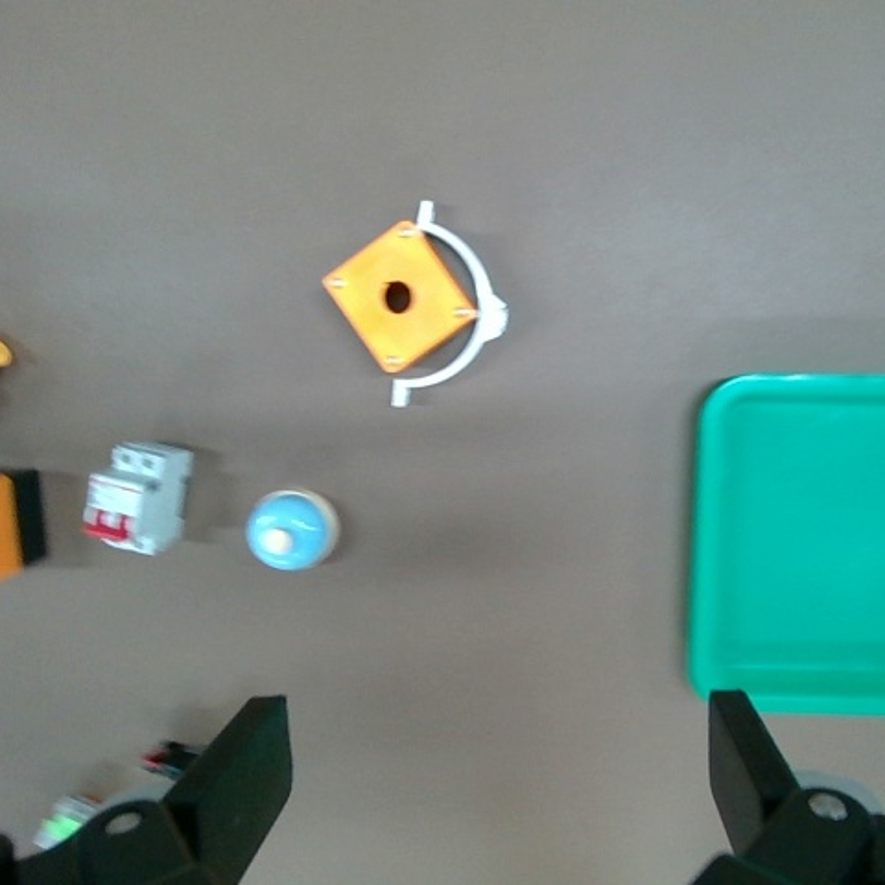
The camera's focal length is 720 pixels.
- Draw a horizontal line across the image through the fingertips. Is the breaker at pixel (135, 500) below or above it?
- Above
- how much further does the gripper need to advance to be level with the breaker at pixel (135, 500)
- 343 mm
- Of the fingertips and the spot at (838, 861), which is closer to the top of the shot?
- The fingertips
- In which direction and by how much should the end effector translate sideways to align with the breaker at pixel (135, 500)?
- Left 278 mm
